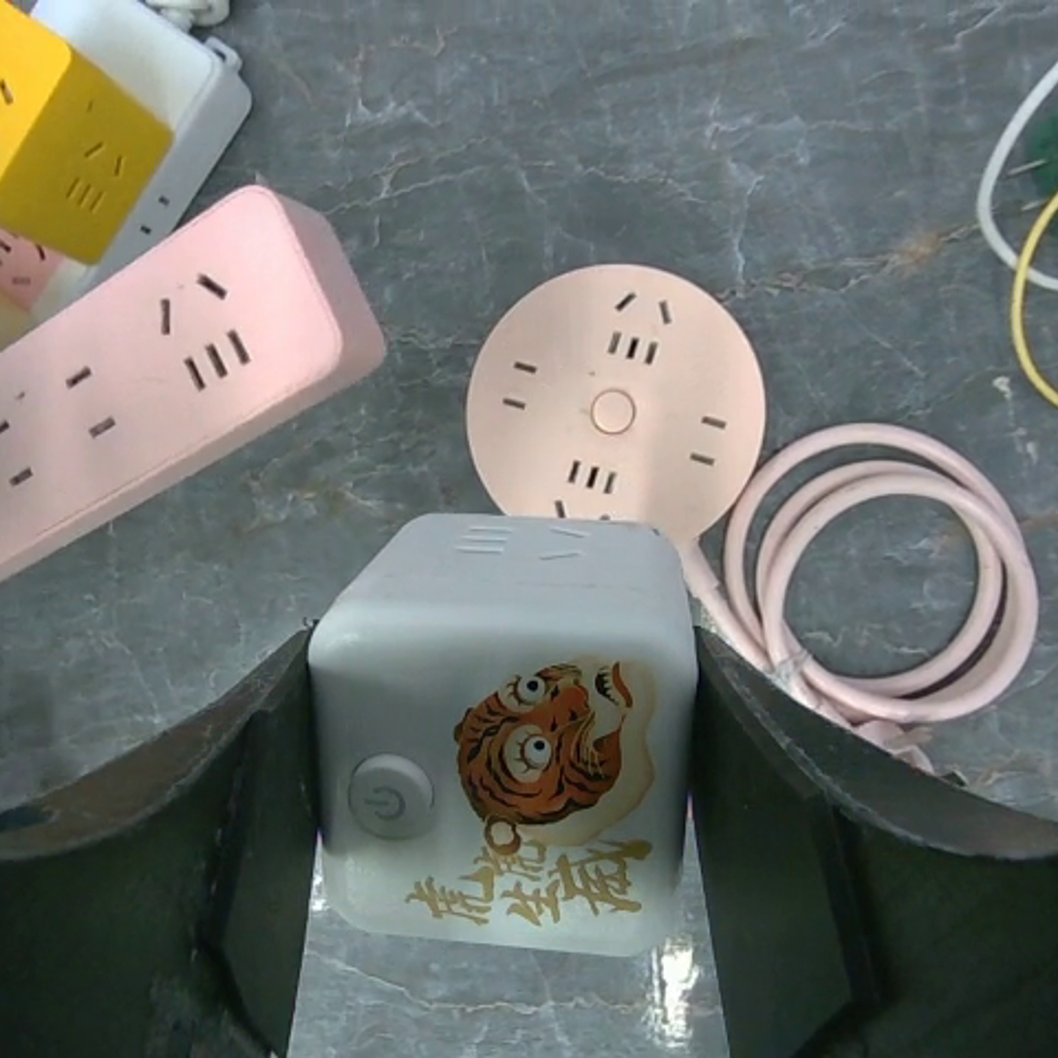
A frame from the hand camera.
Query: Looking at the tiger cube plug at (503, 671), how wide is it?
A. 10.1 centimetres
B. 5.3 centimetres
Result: B
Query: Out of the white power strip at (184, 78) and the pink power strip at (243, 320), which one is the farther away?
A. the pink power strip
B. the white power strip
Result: B
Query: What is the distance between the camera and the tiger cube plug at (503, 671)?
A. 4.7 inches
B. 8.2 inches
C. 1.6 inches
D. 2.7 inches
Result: A
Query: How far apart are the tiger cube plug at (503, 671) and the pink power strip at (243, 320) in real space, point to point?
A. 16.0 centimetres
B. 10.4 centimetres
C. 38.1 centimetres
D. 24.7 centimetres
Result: B
